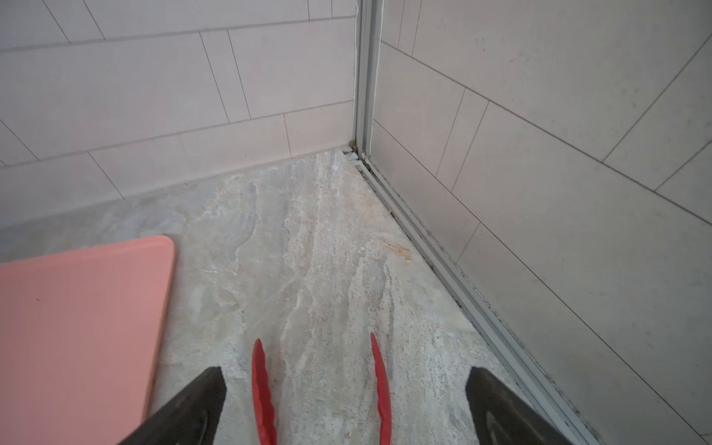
The distance between the lens and pixel (199, 29) is 34 centimetres.
Measured point to point, pixel (72, 328) and pixel (115, 245) are 11 centimetres apart.
In this photo, of pixel (72, 328) and pixel (228, 210), the more distant one is pixel (228, 210).
Measured point to point, pixel (210, 245) and pixel (228, 210) are 7 centimetres apart.
Pixel (198, 42) sits 35 centimetres from the camera.
